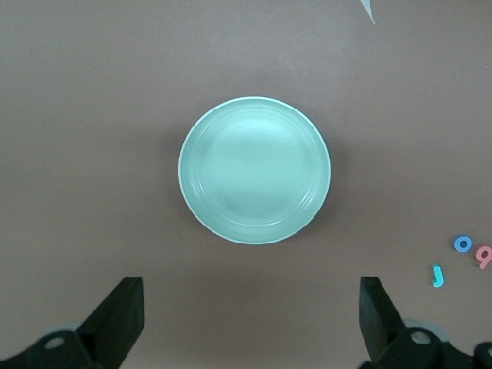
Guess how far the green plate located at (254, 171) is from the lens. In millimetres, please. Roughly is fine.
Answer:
about 499 millimetres
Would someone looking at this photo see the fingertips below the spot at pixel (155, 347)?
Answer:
no
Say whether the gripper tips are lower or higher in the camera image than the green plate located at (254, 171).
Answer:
lower
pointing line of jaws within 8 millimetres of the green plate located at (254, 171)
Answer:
no
